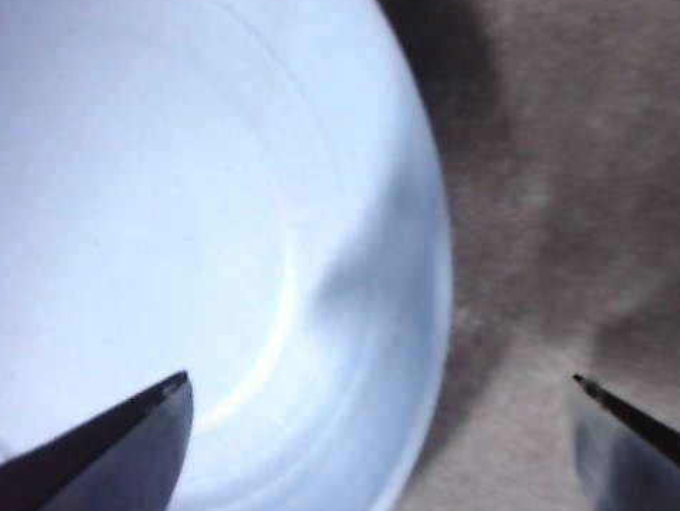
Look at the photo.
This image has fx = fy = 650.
Distance, pixel (x=375, y=279) to pixel (x=605, y=367)?
A) 2.6 cm B) 5.6 cm C) 1.2 cm
B)
Report the depth value at pixel (x=375, y=279).
A) 7.7 cm B) 15.2 cm
B)
Can you tell how far pixel (x=623, y=23) is from the camera?
A) 13.0 cm B) 22.8 cm C) 4.2 cm D) 7.4 cm
A)
Figure out whether pixel (x=605, y=367) or pixel (x=600, y=439) is nearer the camera.
A) pixel (x=605, y=367) B) pixel (x=600, y=439)
B)
Pixel (x=511, y=399) — depth?
A) 27.0 cm B) 4.6 cm C) 15.0 cm D) 8.3 cm
C)
What's the camera depth reading for pixel (x=604, y=45)?
A) 13.2 cm B) 7.2 cm C) 44.1 cm D) 24.1 cm
A)
Distance from pixel (x=623, y=23) to pixel (x=600, y=439)?
A) 5.1 cm B) 8.3 cm C) 3.1 cm D) 13.5 cm
B)
camera to pixel (x=557, y=249) distance pls
A) 14.1 cm B) 4.6 cm C) 8.0 cm
A)
